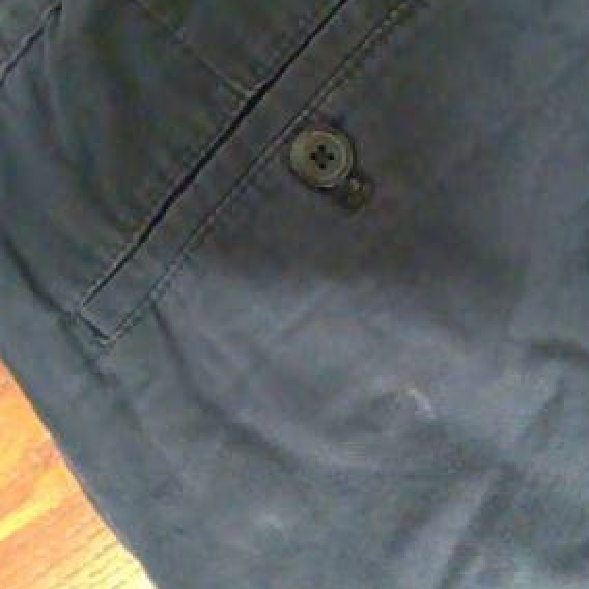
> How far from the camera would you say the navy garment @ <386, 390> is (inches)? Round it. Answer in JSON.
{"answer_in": 7}
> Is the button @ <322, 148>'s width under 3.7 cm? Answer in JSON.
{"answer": true}
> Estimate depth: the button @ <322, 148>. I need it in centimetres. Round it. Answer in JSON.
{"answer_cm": 16}
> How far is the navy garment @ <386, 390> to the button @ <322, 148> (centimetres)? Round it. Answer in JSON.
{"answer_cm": 6}
